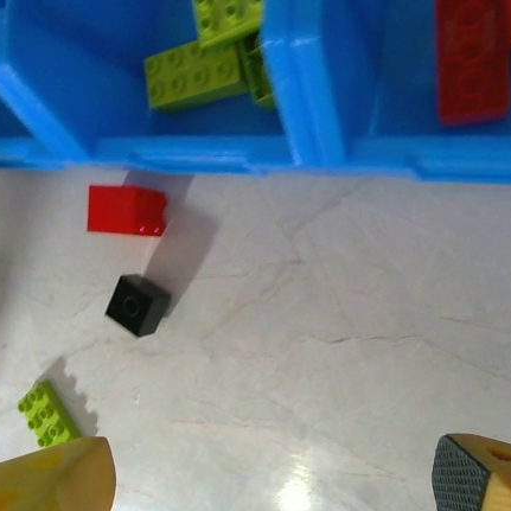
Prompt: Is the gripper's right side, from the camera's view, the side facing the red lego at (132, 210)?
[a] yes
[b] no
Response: b

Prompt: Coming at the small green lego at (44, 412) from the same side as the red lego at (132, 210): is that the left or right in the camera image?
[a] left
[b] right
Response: b

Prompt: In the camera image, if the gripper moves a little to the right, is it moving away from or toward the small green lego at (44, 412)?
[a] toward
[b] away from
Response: b

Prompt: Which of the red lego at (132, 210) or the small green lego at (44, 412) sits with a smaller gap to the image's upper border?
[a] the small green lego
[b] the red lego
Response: b

